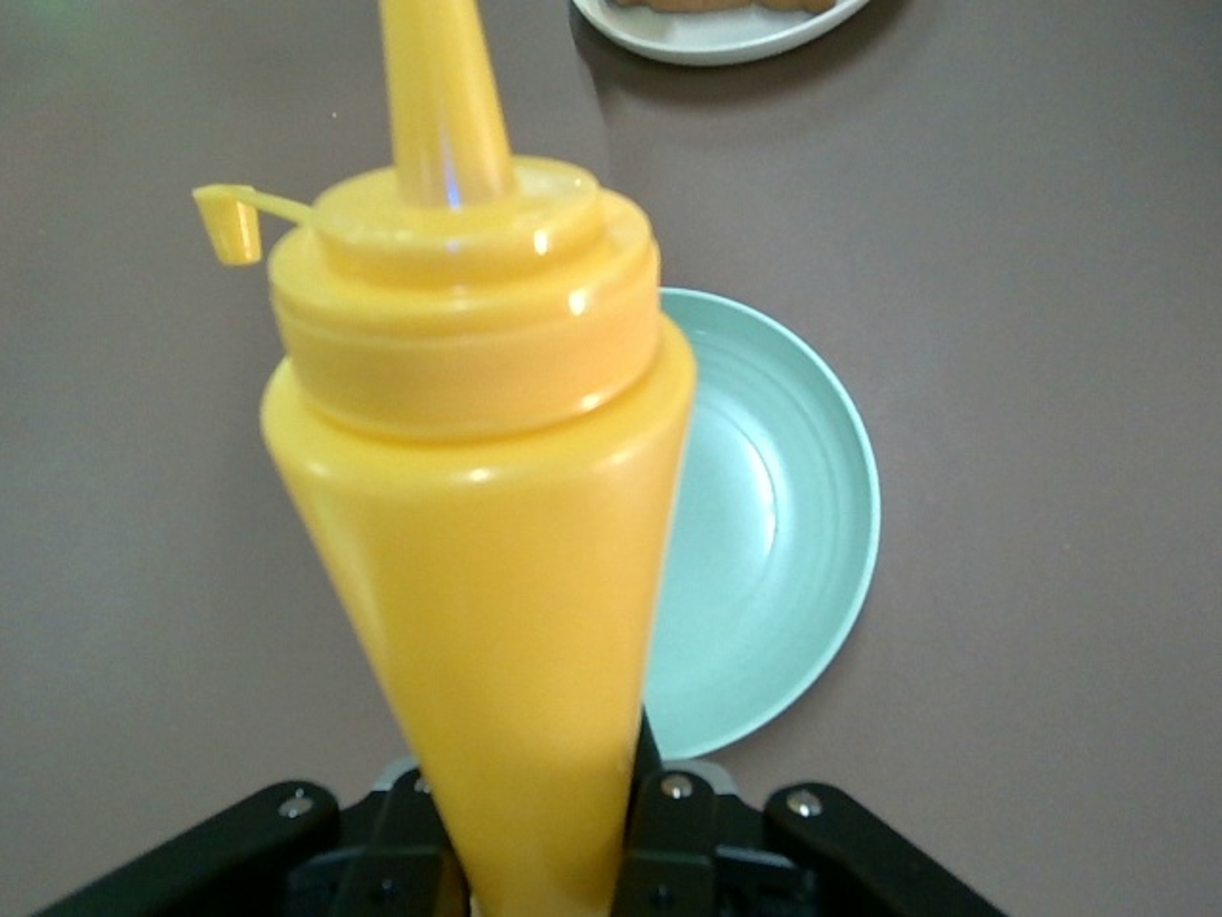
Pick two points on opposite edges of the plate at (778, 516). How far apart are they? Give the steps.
Physical span ≈ 15.8 cm
Edges: (757, 726), (775, 324)
Span in pixels = √((775 − 757)² + (726 − 324)²) = 402 px
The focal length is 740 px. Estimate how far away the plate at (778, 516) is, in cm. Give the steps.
Depth = focal length × physical span / span in pixels = 740 × 15.8 / 402 = 29.1 cm
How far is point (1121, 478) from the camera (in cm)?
27.9
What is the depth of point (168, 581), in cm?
36.8
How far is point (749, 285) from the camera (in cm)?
34.7
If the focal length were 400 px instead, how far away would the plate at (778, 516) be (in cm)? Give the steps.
Depth = focal length × physical span / span in pixels = 400 × 15.8 / 402 = 15.7 cm
